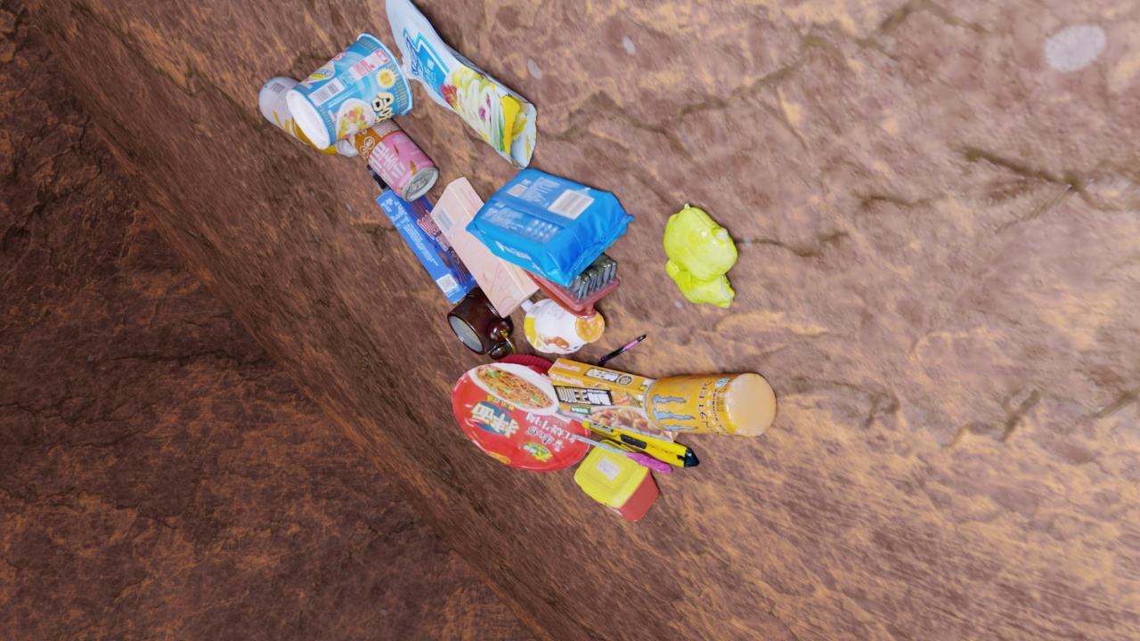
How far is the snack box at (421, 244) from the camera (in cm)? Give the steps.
Edges: (388, 189), (464, 296)
Actual span: about 16.6 cm
Span in pixels = sqrt((464 - 388)^2 + (296 - 189)^2) = 131 px
Focal length: about 820 px
Distance from the camera = focal length * actual span / span in pixels = 820 * 16.6 / 131 = 103.9 cm
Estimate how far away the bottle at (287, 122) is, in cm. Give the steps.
Edges: (278, 76), (347, 156)
Actual span: about 13.9 cm
Span in pixels = sqrt((347 - 278)^2 + (156 - 76)^2) = 106 px
Distance from the camera = focal length * actual span / span in pixels = 820 * 13.9 / 106 = 107.5 cm
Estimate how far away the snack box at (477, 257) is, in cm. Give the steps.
Edges: (444, 190), (520, 304)
Actual span: about 16.2 cm
Span in pixels = sqrt((520 - 444)^2 + (304 - 190)^2) = 137 px
Distance from the camera = focal length * actual span / span in pixels = 820 * 16.2 / 137 = 97.0 cm
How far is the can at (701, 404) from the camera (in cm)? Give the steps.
Edges: (643, 404), (777, 404)
Actual span: about 13.0 cm
Span in pixels = 777 - 643 = 134 px
Distance from the camera = focal length * actual span / span in pixels = 820 * 13.0 / 134 = 79.6 cm
